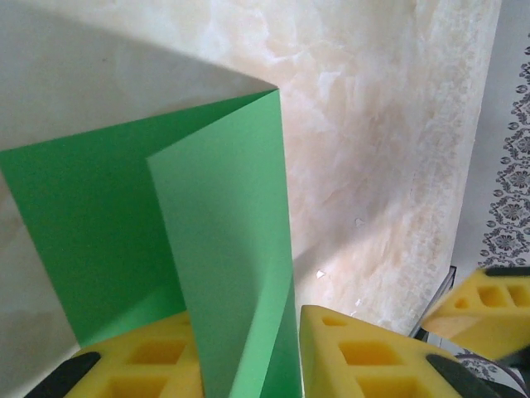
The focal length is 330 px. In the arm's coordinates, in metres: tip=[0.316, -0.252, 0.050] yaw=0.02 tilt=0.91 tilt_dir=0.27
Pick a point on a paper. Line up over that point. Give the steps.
Paper: at (89, 201)
Where the gripper would land: (186, 283)
Gap right in the picture: about -0.028 m
Gap up in the picture: about 0.036 m
Picture right, in the arm's axes = (cos(yaw), sin(yaw)) = (cos(0.02), sin(0.02)) = (1.000, 0.020)
Picture up, in the arm's axes = (-sin(yaw), cos(yaw)) = (-0.020, 1.000)
Move = gap right * picture right + gap up * picture up = -0.028 * (1.000, 0.020) + 0.036 * (-0.020, 1.000) = (-0.029, 0.035) m
New position = tip + move = (0.316, -0.252) + (-0.029, 0.035) = (0.287, -0.217) m
Length of the move = sqrt((-0.029)^2 + 0.035^2) = 0.045 m
Lined up before moving (within 0.02 m)? 0.045 >= 0.02, so no
